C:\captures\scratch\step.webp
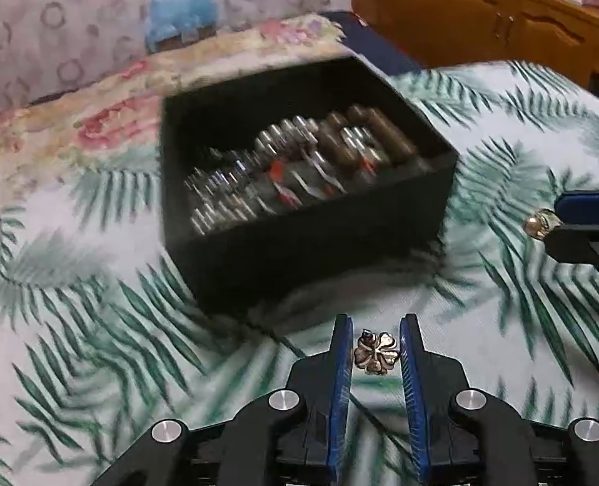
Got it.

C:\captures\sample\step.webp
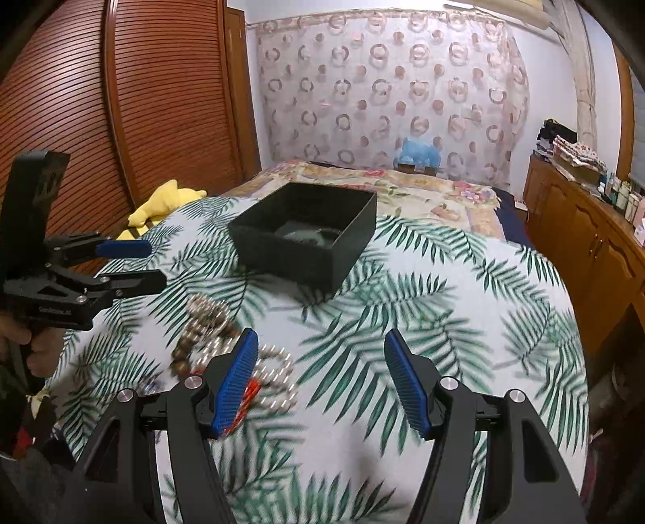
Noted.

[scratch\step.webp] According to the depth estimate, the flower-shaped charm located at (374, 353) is 12 centimeters from the camera.
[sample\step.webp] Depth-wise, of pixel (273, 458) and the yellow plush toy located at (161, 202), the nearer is pixel (273, 458).
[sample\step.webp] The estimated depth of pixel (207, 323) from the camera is 21 centimeters.
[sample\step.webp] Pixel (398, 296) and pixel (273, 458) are 18 centimeters apart.
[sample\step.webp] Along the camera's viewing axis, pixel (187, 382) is 7 centimeters out.
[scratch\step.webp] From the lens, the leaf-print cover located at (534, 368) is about 14 centimeters away.
